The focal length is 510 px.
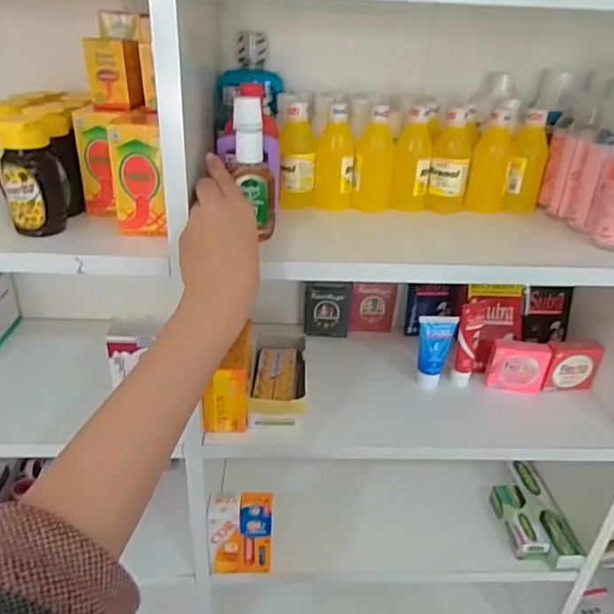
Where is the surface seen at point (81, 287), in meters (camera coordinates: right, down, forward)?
(-0.345, -0.030, 0.768)

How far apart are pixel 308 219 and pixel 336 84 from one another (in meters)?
0.195

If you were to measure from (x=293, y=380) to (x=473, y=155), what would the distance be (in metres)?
0.328

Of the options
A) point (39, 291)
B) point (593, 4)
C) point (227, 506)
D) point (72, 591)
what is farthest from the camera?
point (39, 291)

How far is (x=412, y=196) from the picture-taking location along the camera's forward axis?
57.1cm

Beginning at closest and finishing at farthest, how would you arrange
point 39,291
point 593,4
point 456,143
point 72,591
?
1. point 72,591
2. point 593,4
3. point 456,143
4. point 39,291

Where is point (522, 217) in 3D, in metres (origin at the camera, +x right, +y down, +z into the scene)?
(0.250, -0.104, 0.587)

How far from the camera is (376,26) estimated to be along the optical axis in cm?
58.1

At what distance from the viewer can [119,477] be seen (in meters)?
0.315

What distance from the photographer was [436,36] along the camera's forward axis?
567 millimetres

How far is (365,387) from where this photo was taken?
61.7 centimetres

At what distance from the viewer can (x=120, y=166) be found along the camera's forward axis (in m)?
0.441

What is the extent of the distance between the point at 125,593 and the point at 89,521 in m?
0.047

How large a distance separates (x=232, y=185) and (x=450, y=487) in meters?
0.595

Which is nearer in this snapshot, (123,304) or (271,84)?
(271,84)

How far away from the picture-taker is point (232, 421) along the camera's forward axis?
1.817 ft

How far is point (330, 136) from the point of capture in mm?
534

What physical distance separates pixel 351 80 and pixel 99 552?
56.8 centimetres

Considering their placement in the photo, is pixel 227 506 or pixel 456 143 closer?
pixel 456 143

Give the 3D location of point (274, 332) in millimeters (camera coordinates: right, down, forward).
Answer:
(-48, 38, 741)

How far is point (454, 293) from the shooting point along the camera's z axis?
724 millimetres

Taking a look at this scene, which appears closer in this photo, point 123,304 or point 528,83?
point 528,83

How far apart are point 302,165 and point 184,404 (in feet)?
0.995
